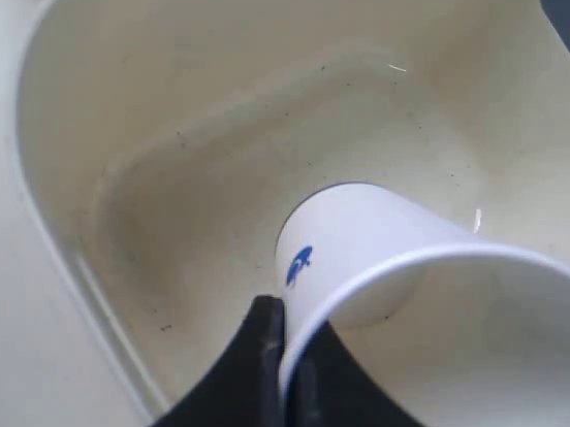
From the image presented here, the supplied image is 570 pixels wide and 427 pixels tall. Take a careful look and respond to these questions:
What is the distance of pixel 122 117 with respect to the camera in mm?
202

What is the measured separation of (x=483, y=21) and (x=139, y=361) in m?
0.236

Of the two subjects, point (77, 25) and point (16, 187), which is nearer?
point (77, 25)

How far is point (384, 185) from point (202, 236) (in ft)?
0.360

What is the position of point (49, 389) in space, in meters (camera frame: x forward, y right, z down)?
(0.222, -0.100, 0.075)

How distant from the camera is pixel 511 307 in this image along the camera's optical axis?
13.8 cm

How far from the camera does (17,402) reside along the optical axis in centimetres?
21.8

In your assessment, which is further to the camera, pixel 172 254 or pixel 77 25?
pixel 172 254

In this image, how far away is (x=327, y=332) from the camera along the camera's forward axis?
3.85 inches

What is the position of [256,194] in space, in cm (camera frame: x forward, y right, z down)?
(26.4, -1.5, -1.0)

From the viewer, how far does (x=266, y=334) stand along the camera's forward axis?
0.315 ft

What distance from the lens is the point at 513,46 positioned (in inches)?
10.15

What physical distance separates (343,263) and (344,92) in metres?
0.209

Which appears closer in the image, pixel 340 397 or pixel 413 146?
pixel 340 397

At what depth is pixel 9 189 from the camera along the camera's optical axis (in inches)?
9.05

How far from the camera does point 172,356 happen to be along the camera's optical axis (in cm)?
23.9

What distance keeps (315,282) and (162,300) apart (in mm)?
152

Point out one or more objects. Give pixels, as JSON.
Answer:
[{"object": "paper cup", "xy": [414, 311]}]
